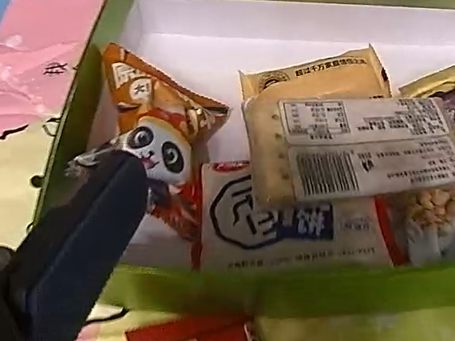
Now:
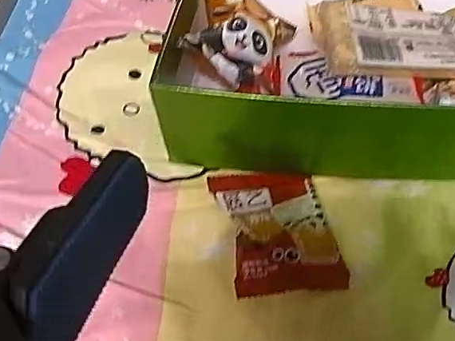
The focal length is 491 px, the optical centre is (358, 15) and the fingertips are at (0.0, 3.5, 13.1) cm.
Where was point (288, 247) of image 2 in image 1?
out of view
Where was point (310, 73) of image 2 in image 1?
[238, 201]
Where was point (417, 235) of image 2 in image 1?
out of view
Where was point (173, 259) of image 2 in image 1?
out of view
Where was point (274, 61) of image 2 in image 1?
[196, 174]
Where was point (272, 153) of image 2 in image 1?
[199, 305]
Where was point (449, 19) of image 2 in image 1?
[420, 108]
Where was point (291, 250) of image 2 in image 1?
out of view
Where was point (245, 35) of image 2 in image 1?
[152, 150]
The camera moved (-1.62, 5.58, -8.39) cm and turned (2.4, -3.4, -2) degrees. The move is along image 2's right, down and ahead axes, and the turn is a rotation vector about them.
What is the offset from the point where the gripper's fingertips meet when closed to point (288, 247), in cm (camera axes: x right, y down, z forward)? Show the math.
Same point in image 1: out of view, so can't triangulate
Depth by eye ≈ 22.5 cm
Right of the camera ≈ -3.5 cm
Down from the camera ≈ 11.6 cm
From the fingertips = (right, down, depth) - fingertips = (-3.5, 11.6, 22.5) - (0.0, 3.5, 13.1) = (-3.5, 8.1, 9.4) cm
If I closed now, would that point be between the fingertips? no
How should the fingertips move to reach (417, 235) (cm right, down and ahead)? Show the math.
Same point in image 1: out of view, so can't triangulate
Depth by eye ≈ 26.1 cm
Right of the camera ≈ 3.4 cm
Down from the camera ≈ 12.7 cm
From the fingertips = (right, down, depth) - fingertips = (3.4, 12.7, 26.1) - (0.0, 3.5, 13.1) = (3.4, 9.2, 13.0) cm
If I closed now, would that point be between the fingertips? no
